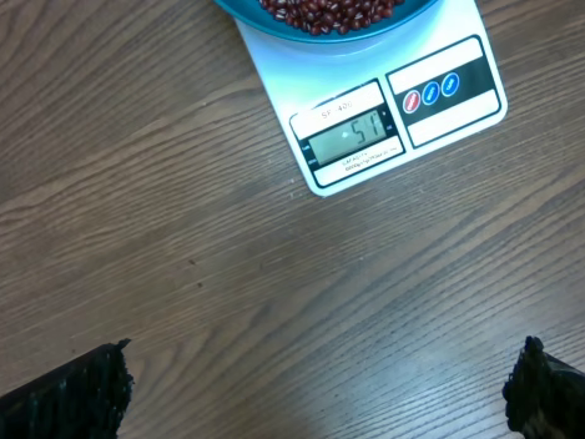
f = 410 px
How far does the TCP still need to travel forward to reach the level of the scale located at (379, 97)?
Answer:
Close to 0.220 meters.
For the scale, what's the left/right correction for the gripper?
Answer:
Roughly 0.037 meters right for the scale.
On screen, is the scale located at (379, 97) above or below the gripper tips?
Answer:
The scale located at (379, 97) appears above the gripper tips in the image.
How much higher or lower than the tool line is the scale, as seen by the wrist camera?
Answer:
A correction of 0.028 meters up.
